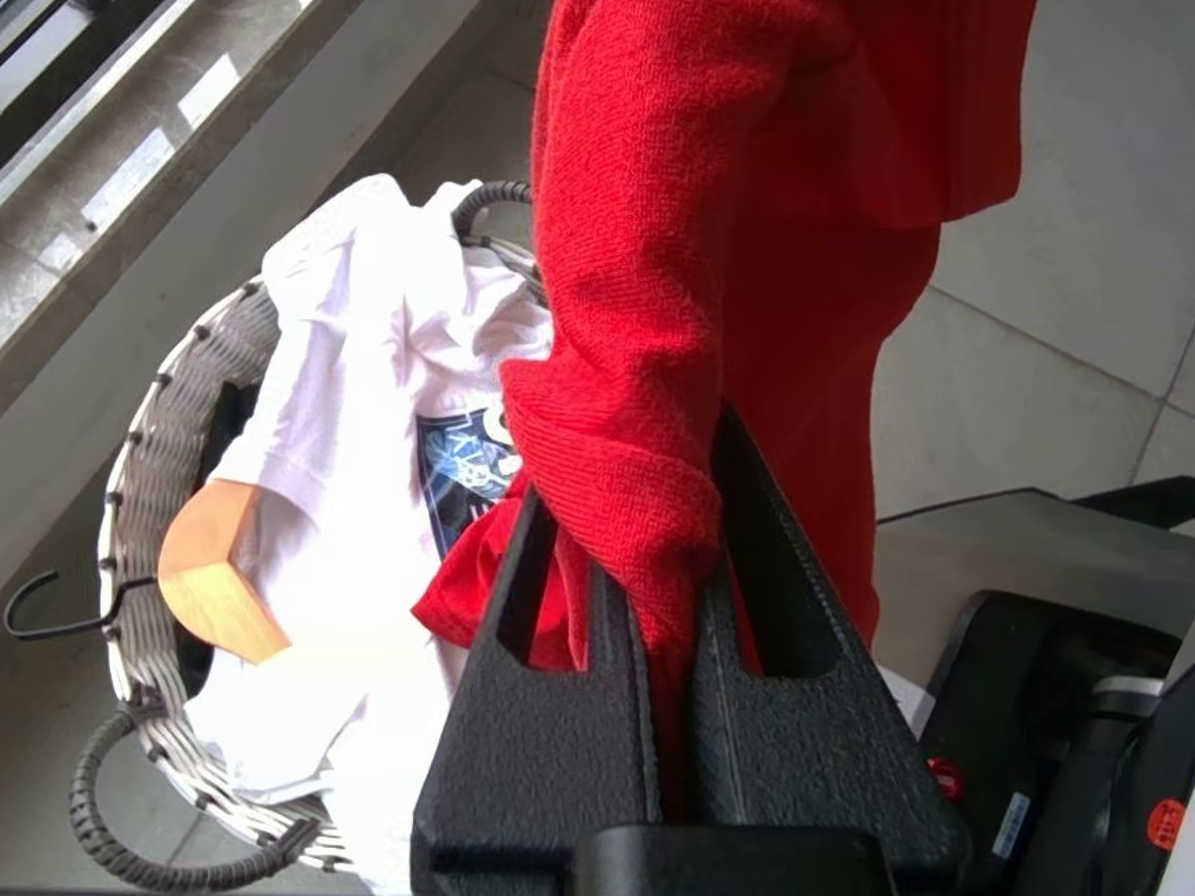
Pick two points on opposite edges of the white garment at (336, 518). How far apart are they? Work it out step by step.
Actual size ~ 36.9 cm
Edge pixels: (261, 801), (421, 205)
Size in the image = sqrt((421 - 261)**2 + (801 - 205)**2) = 617 px
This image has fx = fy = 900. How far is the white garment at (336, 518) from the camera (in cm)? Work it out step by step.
Distance = focal length * actual size / size in the image = 900 * 36.9 / 617 = 53.8 cm
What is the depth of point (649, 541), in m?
0.084
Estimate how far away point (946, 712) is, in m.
0.583
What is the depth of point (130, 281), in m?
0.722
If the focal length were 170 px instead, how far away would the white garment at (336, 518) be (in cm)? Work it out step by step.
Distance = focal length * actual size / size in the image = 170 * 36.9 / 617 = 10.2 cm
